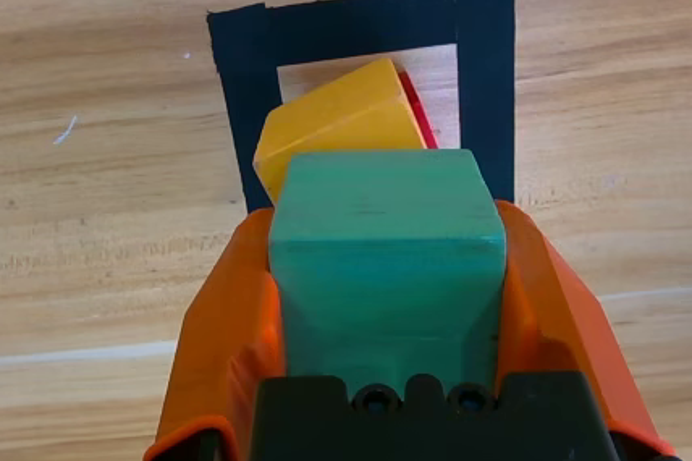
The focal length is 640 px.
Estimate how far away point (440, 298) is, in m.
0.114
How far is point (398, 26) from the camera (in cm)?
21.6
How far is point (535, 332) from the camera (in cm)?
10.0
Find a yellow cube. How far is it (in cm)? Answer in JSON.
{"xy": [362, 110], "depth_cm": 14.7}
